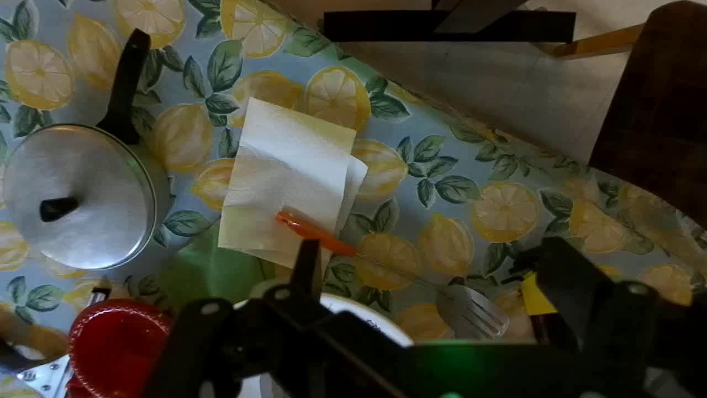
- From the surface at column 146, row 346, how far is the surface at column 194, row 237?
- 0.160m
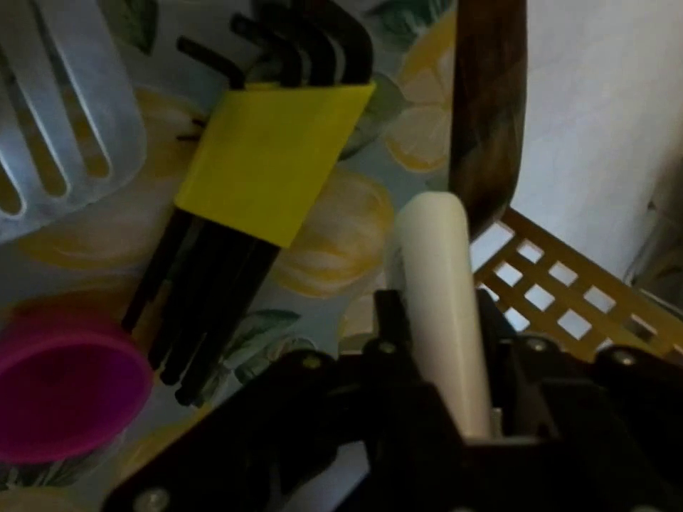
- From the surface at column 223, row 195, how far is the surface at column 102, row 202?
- 0.042m
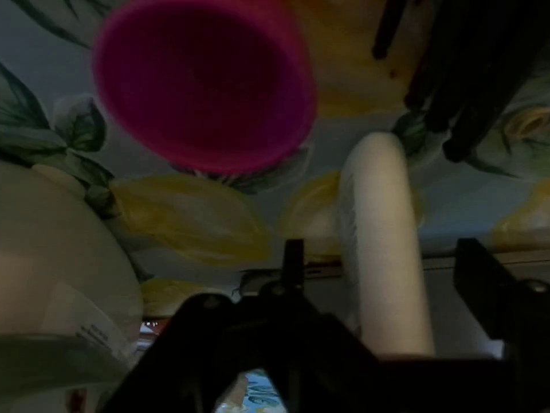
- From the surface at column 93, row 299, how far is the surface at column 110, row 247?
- 0.032m
